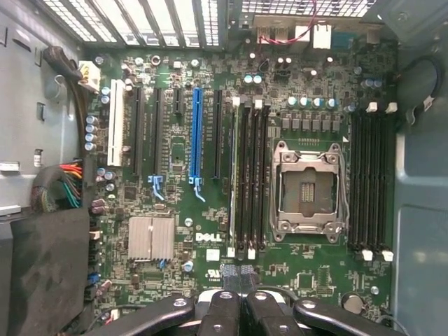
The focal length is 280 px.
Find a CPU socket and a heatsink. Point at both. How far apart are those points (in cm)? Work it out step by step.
CPU socket: pixel (308, 188), depth ≈ 28.7 cm
Heatsink: pixel (151, 239), depth ≈ 28.1 cm
Difference across the image ≈ 17.0 cm
Depth difference = 28.7 - 28.1 = 0.6 cm
Distance = √(difference across the image² + depth difference²) = √(17.0² + 0.6²) = 17.0 cm
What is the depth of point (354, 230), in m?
0.285
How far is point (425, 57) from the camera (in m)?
0.244
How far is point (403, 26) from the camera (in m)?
0.231
